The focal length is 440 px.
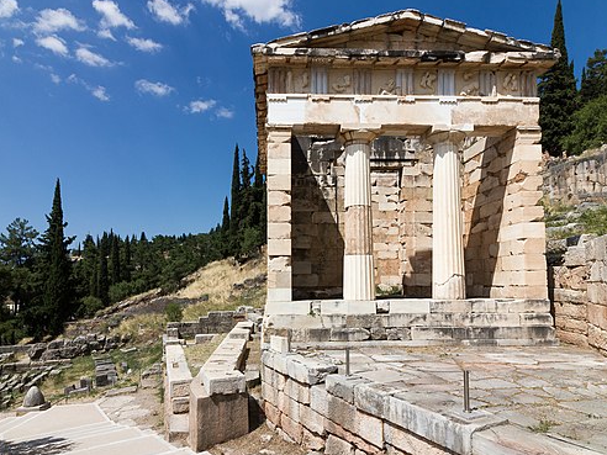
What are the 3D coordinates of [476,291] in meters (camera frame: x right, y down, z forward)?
(4.47, 1.67, 11.60)

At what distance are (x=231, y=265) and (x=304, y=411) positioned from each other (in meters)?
39.0

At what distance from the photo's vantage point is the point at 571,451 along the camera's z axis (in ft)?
8.93

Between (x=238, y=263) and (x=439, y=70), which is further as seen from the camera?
(x=238, y=263)

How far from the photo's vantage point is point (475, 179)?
12208 millimetres

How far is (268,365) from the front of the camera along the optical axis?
6746mm

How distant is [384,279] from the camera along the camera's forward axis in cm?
1405

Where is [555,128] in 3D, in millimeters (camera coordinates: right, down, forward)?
(18843, -7378, 34012)

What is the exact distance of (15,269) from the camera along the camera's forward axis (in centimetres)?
3799

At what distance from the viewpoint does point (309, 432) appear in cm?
542

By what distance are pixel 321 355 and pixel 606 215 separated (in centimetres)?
1417

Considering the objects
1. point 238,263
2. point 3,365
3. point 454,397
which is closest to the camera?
point 454,397

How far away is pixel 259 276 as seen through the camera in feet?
114

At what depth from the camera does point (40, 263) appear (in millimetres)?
41688

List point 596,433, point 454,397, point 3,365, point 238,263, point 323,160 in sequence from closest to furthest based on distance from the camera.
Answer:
point 596,433 → point 454,397 → point 323,160 → point 3,365 → point 238,263

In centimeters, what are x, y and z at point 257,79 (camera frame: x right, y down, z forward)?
(-109, -347, 1033)

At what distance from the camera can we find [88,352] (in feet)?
82.2

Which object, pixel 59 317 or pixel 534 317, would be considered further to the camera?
pixel 59 317

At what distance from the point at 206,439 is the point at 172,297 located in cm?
3324

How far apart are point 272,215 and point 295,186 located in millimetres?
3995

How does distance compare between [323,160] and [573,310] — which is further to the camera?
[323,160]

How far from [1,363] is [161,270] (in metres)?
29.1

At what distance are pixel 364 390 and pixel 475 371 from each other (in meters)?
2.44
